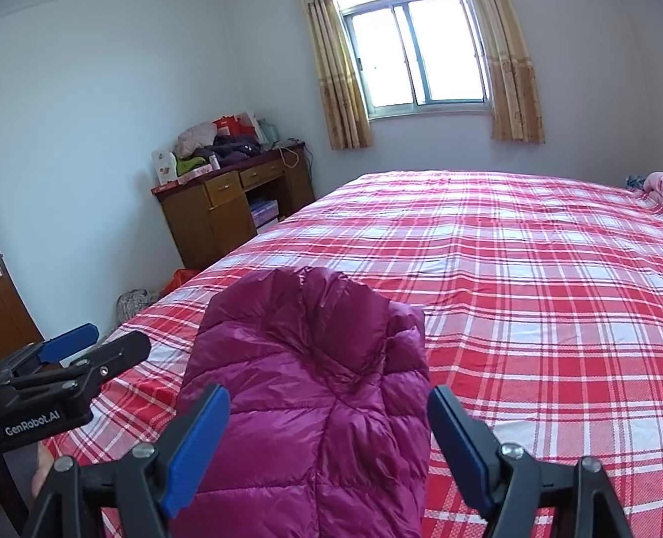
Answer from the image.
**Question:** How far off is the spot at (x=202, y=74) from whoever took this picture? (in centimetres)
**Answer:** 195.2cm

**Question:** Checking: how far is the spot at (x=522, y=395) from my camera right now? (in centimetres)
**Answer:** 25.1cm

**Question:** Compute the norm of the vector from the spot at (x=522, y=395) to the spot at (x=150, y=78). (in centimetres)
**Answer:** 254.7cm

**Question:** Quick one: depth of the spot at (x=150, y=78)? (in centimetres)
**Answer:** 162.1cm

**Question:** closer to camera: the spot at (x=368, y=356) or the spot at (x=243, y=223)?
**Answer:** The spot at (x=368, y=356)

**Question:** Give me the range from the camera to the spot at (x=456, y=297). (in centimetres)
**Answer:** 42.9cm

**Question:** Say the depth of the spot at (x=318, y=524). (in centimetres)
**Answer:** 12.4cm

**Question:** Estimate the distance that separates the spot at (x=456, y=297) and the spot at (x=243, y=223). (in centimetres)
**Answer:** 166.7cm

